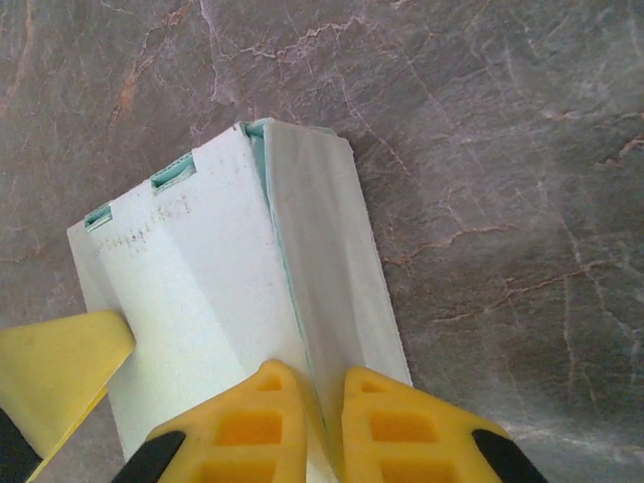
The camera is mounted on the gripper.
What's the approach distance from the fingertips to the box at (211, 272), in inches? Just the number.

0.6

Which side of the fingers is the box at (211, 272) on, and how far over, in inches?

left by 1.1

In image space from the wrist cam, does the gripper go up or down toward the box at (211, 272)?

up

